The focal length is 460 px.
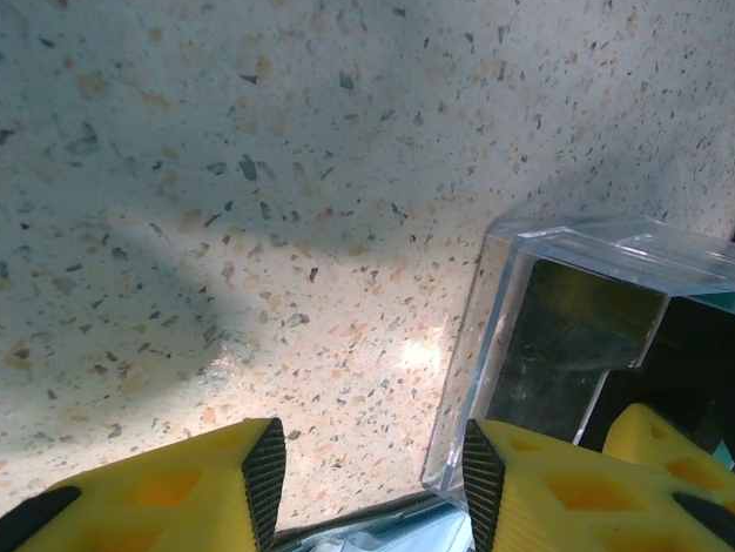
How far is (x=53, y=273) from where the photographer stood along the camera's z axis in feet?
0.25

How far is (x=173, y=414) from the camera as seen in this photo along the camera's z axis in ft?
0.33

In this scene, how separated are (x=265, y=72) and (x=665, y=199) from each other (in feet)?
0.60

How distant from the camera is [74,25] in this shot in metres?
0.07

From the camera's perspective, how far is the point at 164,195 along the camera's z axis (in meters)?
0.08

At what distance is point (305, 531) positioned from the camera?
0.478ft

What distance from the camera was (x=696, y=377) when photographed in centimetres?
13.6

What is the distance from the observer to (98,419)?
0.09 metres

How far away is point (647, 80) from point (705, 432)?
4.48 inches

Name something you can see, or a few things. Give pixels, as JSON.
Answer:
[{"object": "pale blue strip", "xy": [379, 544]}]

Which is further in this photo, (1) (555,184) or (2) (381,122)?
(1) (555,184)

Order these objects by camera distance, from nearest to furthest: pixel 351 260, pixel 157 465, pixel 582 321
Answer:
pixel 157 465
pixel 351 260
pixel 582 321

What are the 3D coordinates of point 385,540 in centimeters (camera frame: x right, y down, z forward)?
(0.6, 9.2, 15.8)

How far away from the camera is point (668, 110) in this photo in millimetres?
165

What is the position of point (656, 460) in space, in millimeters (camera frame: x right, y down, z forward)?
(69, 44, 108)

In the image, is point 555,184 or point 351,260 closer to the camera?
point 351,260

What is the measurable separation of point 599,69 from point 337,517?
0.536 feet

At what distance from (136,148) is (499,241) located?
0.331 ft
